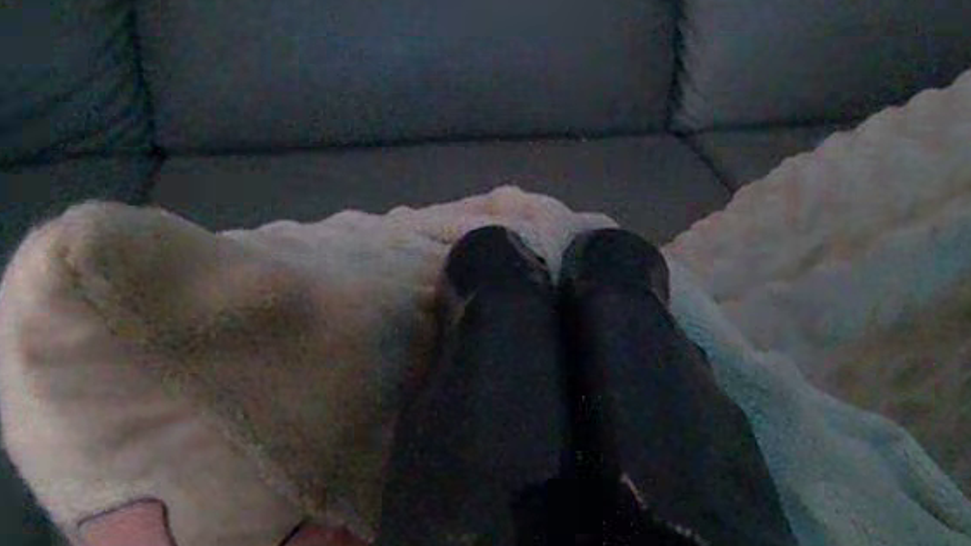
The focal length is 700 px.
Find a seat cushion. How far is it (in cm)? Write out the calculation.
Pixel: (213, 190)
Opposite edges: (154, 189), (726, 189)
Span in pixels = 726 - 154 = 572 px
True span: about 49.9 cm
Depth = focal length * true span / span in pixels = 700 * 49.9 / 572 = 61.1 cm
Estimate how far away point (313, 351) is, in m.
0.081
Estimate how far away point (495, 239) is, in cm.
8.9
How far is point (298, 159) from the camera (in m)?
0.624
